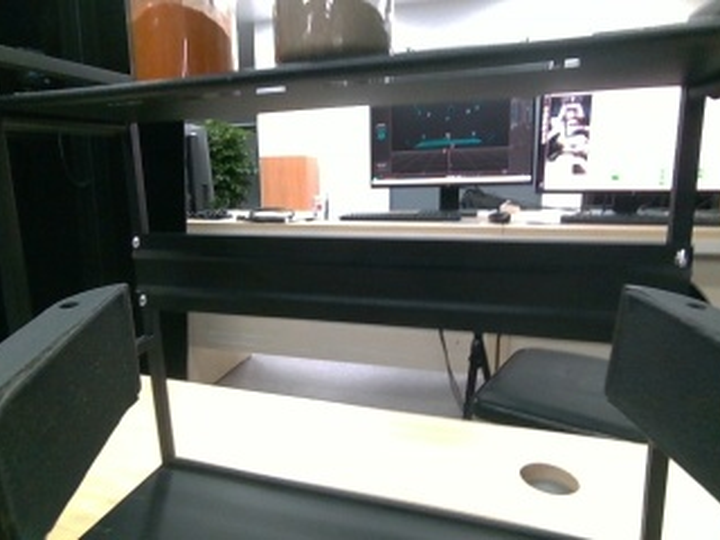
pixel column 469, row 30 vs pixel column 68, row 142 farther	pixel column 469, row 30
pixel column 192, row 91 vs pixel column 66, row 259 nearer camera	pixel column 192, row 91
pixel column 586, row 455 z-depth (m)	0.45
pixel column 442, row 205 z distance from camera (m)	2.00
